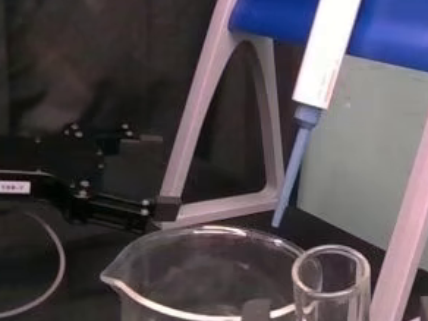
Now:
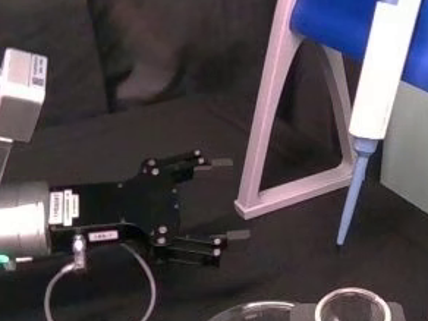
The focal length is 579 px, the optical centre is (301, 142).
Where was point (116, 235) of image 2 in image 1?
[28, 188]
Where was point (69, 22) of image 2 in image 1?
out of view
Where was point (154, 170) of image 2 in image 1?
[78, 133]
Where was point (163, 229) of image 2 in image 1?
[85, 183]
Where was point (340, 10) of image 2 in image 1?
[283, 2]
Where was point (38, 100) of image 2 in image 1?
out of view
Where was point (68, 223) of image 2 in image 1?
out of view
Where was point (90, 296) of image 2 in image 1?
out of view
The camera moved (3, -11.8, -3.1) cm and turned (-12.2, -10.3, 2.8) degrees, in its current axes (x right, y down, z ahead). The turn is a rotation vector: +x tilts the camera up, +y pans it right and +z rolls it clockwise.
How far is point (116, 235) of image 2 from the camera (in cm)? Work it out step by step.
Match in image 1: (28, 188)
Lens distortion: small
Without the rotation = (28, 188) rotated by (12.2, 10.3, -2.8) degrees = (145, 75)
Parallax in y = 75 - 235 = -160 px
Pixels from centre = 75 - 142 = -67 px
Depth = (focal length · move down - pixels from centre · move ahead) / parallax = (579 · (-11.8) - (-67) · (-3.1)) / (-160) = (-6832.2 - 207.7) / (-160) = -7039.9 / (-160) = 44.0 cm
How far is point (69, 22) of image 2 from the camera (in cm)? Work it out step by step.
Match in image 1: out of view, so can't triangulate
Depth ≈ 78.1 cm
